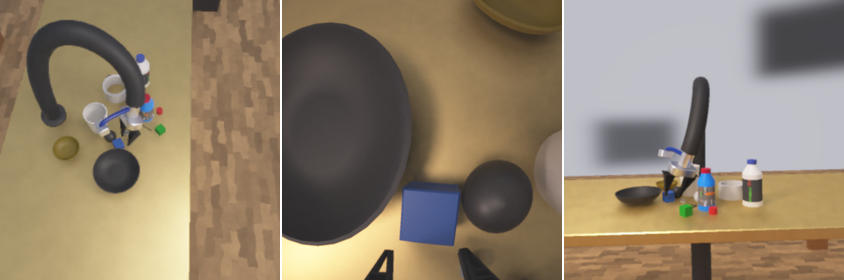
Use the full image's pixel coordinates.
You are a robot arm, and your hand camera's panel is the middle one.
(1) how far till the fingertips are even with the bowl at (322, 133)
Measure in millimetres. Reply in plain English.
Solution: Projected onto the approach axis, the distance from the fingertips to the bowl at (322, 133) comes to 62 millimetres.
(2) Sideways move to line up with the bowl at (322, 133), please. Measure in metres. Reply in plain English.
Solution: The horizontal offset in the image from the tool tip to the bowl at (322, 133) is 0.077 metres to the left.
